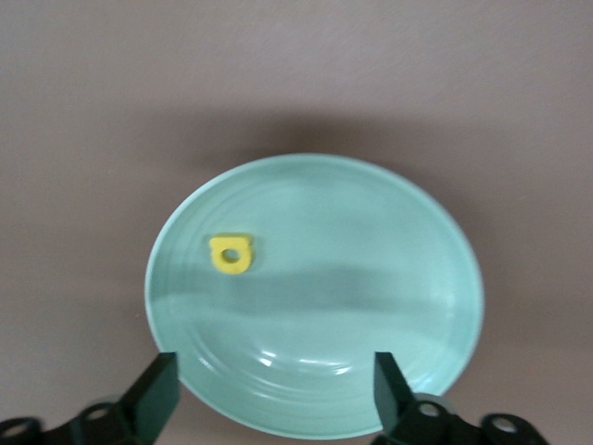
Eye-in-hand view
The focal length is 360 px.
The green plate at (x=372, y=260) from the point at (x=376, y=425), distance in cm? ~11.4 cm.
